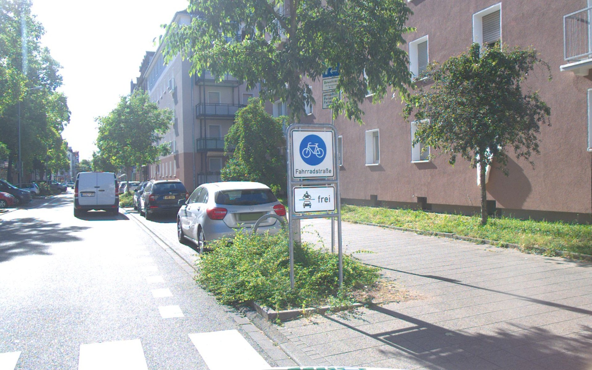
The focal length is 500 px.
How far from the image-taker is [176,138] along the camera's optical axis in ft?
154

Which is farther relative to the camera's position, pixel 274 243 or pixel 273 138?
pixel 273 138

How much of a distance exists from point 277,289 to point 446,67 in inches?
265

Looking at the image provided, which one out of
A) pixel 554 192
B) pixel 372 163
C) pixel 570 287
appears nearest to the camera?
pixel 570 287

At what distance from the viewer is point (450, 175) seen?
53.6 feet

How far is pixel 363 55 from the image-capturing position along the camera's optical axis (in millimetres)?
7963

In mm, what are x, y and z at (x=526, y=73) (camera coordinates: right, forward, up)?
(5079, 11217, 2336)

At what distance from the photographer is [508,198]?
14105mm

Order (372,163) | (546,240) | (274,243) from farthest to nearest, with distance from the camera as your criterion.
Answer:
(372,163)
(546,240)
(274,243)

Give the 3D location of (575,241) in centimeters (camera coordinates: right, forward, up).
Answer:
(516, 937, -106)

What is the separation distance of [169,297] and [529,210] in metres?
11.1

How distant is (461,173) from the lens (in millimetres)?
15877

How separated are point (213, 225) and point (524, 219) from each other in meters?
9.05

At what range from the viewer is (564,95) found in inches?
487

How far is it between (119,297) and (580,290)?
5970mm

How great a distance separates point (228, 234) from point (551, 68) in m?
9.23

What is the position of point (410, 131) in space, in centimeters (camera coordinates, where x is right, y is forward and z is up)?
(403, 1834, 178)

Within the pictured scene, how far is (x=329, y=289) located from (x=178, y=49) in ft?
14.7

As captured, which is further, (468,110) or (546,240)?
(468,110)

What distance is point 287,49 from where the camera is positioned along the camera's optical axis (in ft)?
22.7

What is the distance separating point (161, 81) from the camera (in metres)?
55.6

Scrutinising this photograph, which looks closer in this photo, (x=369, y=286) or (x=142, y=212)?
(x=369, y=286)

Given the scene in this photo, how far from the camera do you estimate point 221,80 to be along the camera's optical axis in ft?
29.5
